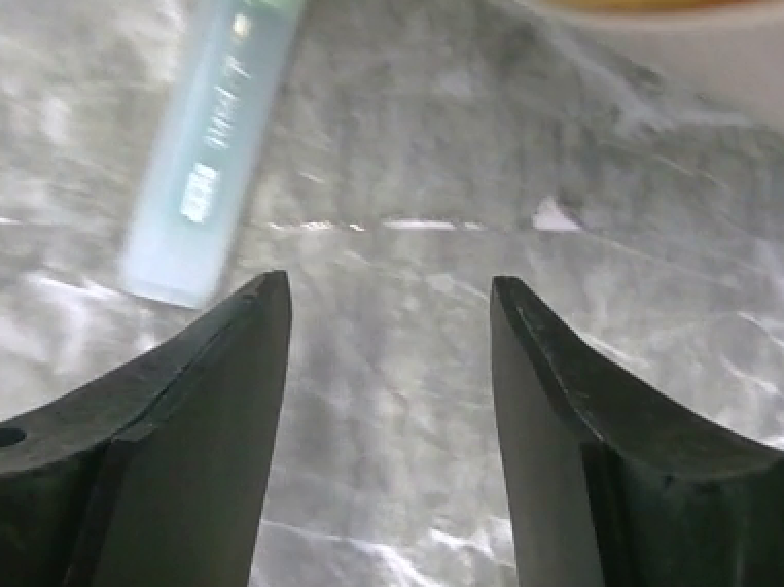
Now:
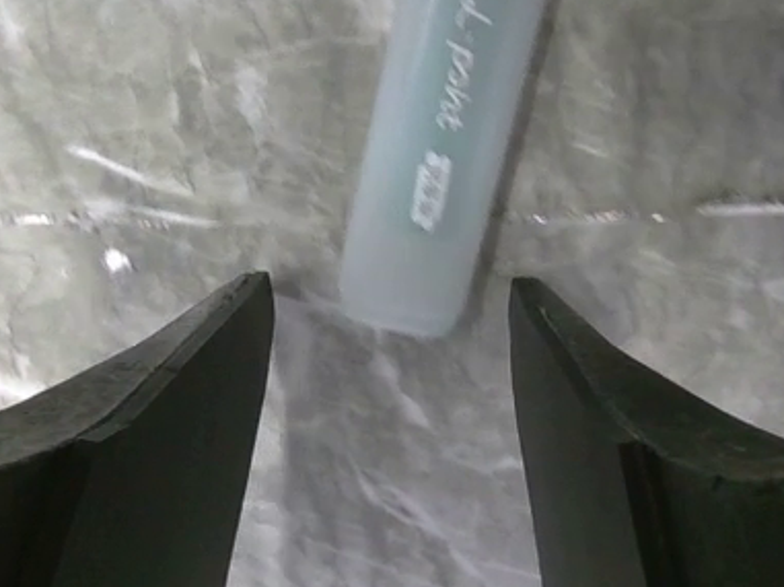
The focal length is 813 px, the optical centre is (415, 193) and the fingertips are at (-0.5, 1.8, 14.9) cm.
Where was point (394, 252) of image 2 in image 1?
[167, 240]
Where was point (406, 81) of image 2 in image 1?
[186, 112]
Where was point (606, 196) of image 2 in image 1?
[321, 211]
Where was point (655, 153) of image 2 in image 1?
[355, 181]
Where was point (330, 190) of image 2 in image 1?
[113, 198]
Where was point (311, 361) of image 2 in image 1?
[85, 340]
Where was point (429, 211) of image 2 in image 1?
[197, 208]
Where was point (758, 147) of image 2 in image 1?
[422, 181]
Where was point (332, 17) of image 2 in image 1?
[127, 67]
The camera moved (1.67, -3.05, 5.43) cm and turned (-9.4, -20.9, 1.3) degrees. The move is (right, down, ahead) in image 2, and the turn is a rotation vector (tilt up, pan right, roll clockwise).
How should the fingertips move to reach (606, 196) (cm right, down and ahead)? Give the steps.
In image 1: (321, 211)
Lens distortion: small
With the camera's turn undone = (321, 211) rotated by (9.4, 20.9, -1.3) degrees = (622, 73)
Disparity in y = 73 - 196 = -123 px
Pixels from centre = 73 - 193 = -120 px
Depth = (focal length · move down - pixels from centre · move ahead) / disparity = (813 · (-3.05) - (-120) · 5.43) / (-123) = (-2479.65 - (-651.6)) / (-123) = -1828.05 / (-123) = 14.9 cm
Right of the camera = (x - centre x) · depth / focal length = (606 - 415) · 14.9 / 813 = 3.5 cm
Down from the camera = (y - centre y) · depth / focal length = (196 - 193) · 14.9 / 813 = 0.1 cm
From the fingertips = (right, down, depth) - fingertips = (3.5, 0.1, 14.9) - (-0.5, 1.8, 14.9) = (4.0, -1.7, 0.0) cm
Is that point where the fingertips would close? maybe
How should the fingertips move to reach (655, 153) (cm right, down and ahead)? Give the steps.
In image 1: (355, 181)
Lens distortion: small
With the camera's turn undone = (355, 181) rotated by (9.4, 20.9, -1.3) degrees = (659, 39)
Disparity in y = 39 - 153 = -114 px
Pixels from centre = 39 - 193 = -154 px
Depth = (focal length · move down - pixels from centre · move ahead) / disparity = (813 · (-3.05) - (-154) · 5.43) / (-114) = (-2479.65 - (-836.22)) / (-114) = -1643.43 / (-114) = 14.4 cm
Right of the camera = (x - centre x) · depth / focal length = (655 - 415) · 14.4 / 813 = 4.3 cm
Down from the camera = (y - centre y) · depth / focal length = (153 - 193) · 14.4 / 813 = -0.7 cm
From the fingertips = (right, down, depth) - fingertips = (4.3, -0.7, 14.4) - (-0.5, 1.8, 14.9) = (4.8, -2.5, -0.5) cm
Is that point where the fingertips would close? no
